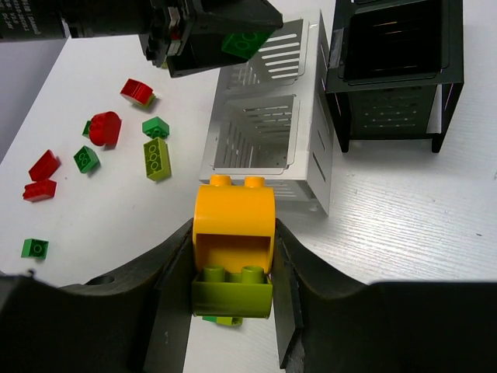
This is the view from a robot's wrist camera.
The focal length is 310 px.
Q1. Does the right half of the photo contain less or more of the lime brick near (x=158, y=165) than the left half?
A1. less

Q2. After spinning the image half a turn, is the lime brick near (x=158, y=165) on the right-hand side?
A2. yes

